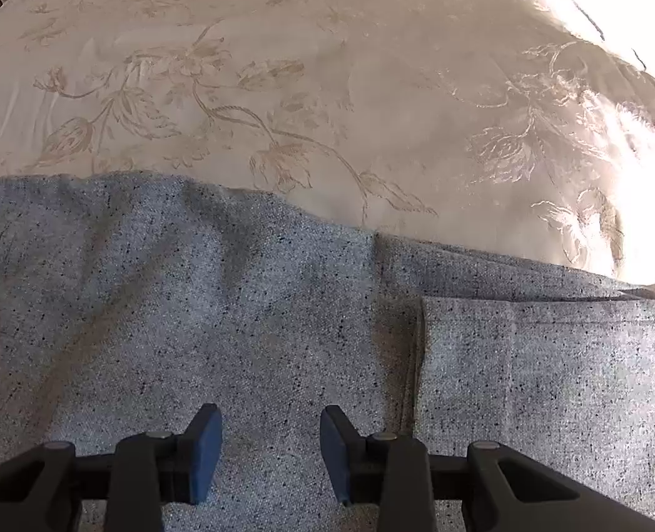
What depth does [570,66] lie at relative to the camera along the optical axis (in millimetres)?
395

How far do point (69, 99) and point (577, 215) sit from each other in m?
0.411

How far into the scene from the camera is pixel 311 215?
0.270 meters

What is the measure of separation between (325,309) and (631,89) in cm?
40.6

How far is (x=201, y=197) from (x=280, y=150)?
0.070 metres

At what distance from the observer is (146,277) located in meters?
0.237

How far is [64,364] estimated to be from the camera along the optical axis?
0.214 m

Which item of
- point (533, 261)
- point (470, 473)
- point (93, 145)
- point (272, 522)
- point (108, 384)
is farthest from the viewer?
point (93, 145)

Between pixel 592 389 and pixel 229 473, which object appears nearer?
pixel 229 473

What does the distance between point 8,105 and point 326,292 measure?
1.153 feet

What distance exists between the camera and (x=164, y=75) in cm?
36.2

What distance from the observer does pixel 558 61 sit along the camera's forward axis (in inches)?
15.64

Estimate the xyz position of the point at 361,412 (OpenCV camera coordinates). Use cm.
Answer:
(1.7, 6.9, 21.6)

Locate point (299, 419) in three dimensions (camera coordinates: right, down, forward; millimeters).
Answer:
(-12, 72, 212)

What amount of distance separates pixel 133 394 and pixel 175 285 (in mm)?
62

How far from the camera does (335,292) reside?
0.249 m

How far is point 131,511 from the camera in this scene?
0.197ft

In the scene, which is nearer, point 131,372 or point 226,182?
point 131,372

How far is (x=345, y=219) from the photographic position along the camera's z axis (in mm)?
278

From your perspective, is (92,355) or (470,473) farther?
(92,355)

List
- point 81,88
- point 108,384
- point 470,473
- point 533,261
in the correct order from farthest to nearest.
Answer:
point 81,88 > point 533,261 > point 108,384 > point 470,473

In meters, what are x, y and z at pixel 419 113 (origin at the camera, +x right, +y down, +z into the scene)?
(0.070, -0.114, 0.335)

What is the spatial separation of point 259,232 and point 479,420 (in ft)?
0.507
